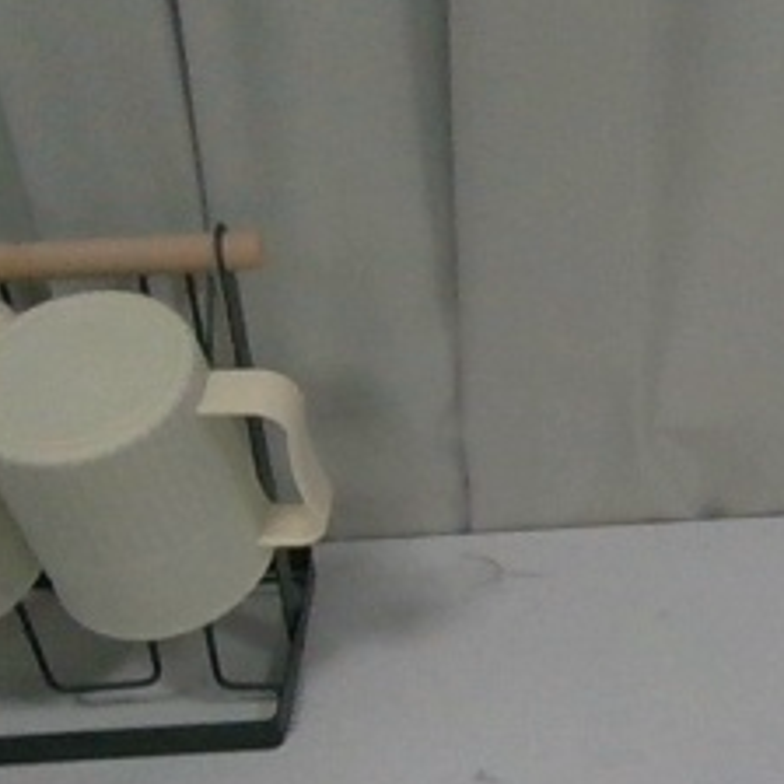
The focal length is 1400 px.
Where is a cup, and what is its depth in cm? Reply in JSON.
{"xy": [103, 432], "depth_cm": 42.2}
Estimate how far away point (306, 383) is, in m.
0.582
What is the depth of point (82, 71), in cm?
49.2
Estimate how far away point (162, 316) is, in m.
0.442
